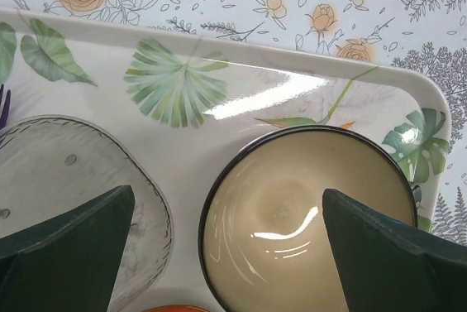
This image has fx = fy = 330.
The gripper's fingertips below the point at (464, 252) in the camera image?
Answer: No.
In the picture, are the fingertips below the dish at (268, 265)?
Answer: No.
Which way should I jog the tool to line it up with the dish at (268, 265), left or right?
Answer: Easy: right.
